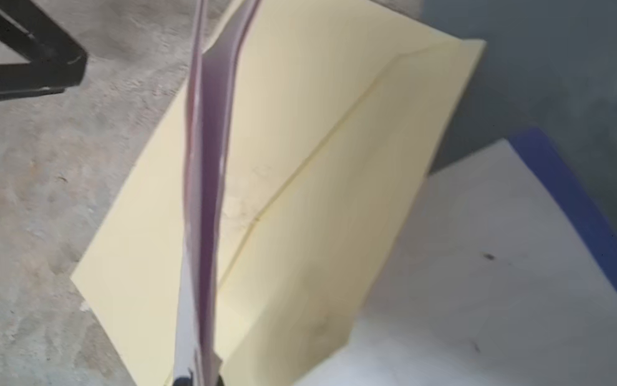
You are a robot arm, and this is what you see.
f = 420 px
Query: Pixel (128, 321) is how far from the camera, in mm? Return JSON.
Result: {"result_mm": 230}
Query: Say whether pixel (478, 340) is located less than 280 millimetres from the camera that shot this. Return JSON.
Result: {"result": true}
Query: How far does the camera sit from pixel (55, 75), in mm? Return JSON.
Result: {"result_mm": 147}
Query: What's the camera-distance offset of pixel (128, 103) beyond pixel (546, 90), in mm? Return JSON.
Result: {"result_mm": 66}
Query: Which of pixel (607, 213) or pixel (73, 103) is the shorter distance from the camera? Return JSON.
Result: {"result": "pixel (607, 213)"}
